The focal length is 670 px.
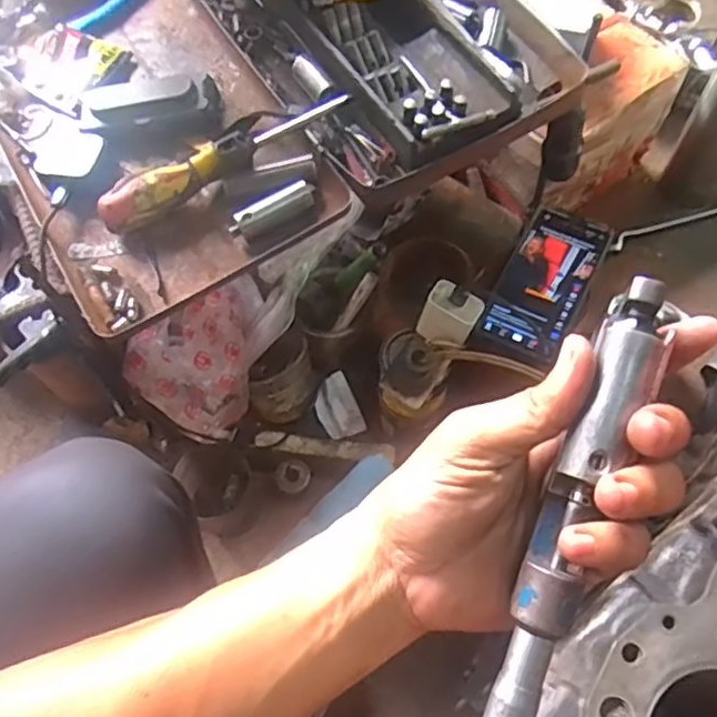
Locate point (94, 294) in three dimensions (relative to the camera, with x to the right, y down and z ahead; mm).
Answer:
(-184, -45, 468)

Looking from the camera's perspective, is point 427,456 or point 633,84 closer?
point 427,456

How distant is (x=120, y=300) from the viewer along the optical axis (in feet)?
1.521

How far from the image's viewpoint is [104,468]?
0.349 meters

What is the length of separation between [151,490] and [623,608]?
0.315 m

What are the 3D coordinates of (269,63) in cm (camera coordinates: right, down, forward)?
(-7.4, -24.2, 55.6)

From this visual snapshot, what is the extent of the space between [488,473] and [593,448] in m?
0.038

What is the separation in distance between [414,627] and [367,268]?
49.3cm

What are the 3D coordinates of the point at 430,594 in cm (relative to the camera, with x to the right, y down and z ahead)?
(2.8, 9.3, 26.2)

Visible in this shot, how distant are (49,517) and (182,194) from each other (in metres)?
0.254

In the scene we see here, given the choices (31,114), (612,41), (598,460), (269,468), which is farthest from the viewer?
(612,41)

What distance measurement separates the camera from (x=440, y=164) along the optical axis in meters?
0.491

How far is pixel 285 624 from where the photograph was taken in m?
0.267

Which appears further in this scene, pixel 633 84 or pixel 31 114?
pixel 633 84

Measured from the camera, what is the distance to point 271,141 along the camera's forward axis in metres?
0.506

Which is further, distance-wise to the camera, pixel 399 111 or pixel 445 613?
pixel 399 111

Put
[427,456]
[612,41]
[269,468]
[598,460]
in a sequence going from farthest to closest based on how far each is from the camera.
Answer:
[612,41] > [269,468] > [427,456] > [598,460]

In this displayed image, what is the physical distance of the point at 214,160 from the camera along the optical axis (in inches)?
18.88

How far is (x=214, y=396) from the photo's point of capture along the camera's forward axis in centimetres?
69.2

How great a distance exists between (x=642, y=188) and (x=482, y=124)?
56.0cm

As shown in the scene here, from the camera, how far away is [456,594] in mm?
262

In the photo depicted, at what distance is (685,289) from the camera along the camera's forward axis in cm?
85.0

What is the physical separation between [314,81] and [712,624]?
0.461 m
